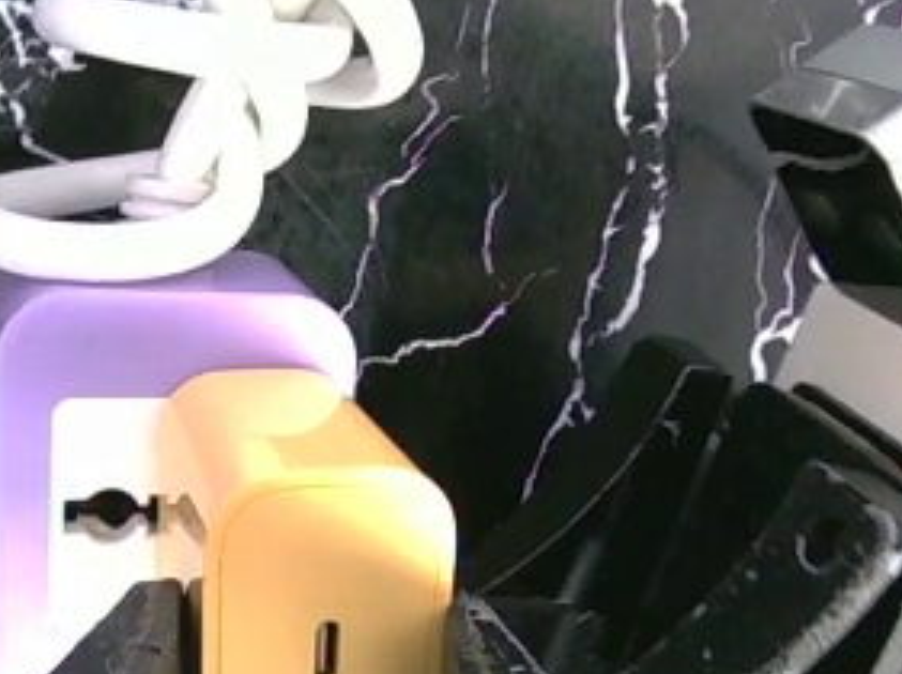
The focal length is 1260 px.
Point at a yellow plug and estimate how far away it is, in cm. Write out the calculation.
Location: (312, 534)
Endpoints: (200, 595), (451, 595)
Size in the image = 451 - 200 = 251 px
True size ≈ 2.7 cm
Distance from the camera = focal length · true size / size in the image = 1260 · 2.7 / 251 = 13.6 cm
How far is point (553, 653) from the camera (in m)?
0.215
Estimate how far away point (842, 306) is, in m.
0.212
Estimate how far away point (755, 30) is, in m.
0.258
